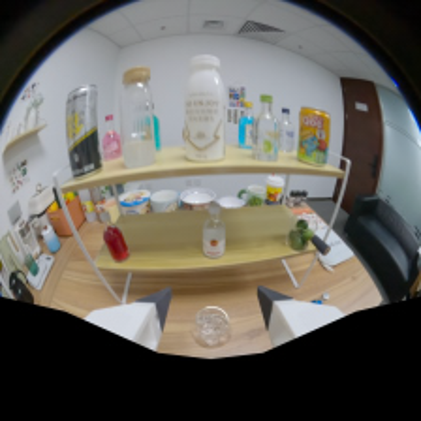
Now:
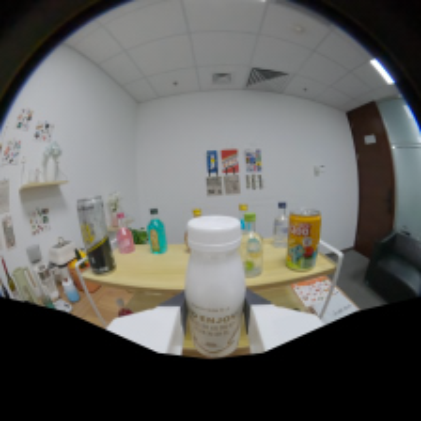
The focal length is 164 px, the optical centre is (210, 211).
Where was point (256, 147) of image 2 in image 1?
[241, 85]
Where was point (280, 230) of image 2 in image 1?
[286, 133]
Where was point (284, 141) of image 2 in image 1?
[271, 84]
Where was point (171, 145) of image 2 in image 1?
[152, 80]
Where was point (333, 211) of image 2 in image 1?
hidden
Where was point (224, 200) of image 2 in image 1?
hidden
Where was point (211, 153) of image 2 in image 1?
hidden
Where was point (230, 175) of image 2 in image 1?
hidden
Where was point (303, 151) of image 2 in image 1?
[290, 96]
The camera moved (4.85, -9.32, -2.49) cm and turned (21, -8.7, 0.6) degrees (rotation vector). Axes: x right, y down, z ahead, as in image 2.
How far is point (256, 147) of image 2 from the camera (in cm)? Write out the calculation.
In image 1: (241, 85)
Lens distortion: too large to triangulate
Estimated depth ~ 194.2 cm
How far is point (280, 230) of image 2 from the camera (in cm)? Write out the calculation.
In image 1: (286, 133)
Lens distortion: too large to triangulate
Estimated depth ~ 32.2 cm
